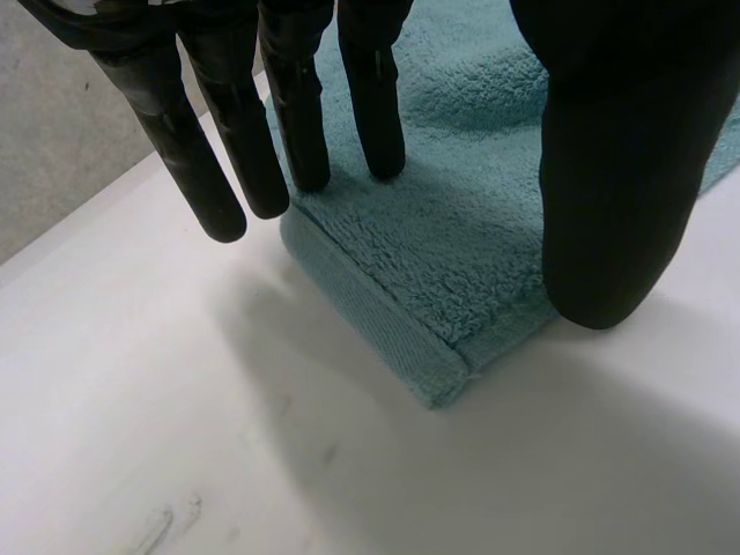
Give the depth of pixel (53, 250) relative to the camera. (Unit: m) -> 0.491 metres
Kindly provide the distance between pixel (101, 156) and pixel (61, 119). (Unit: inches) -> 2.2 inches
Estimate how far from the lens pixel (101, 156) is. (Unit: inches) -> 22.3 inches
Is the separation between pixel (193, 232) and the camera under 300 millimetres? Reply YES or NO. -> NO
